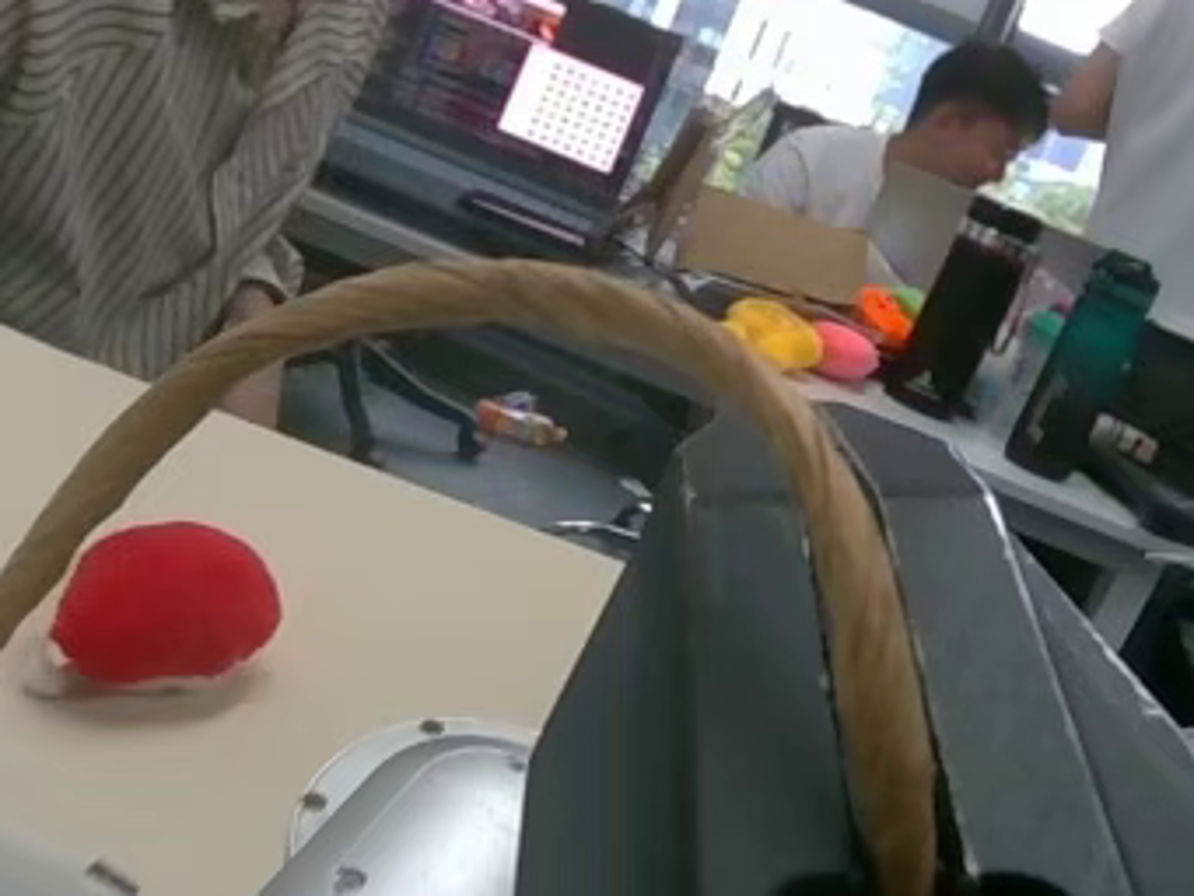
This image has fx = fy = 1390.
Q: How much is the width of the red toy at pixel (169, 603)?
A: 3 inches
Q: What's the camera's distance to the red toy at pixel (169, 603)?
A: 17 inches
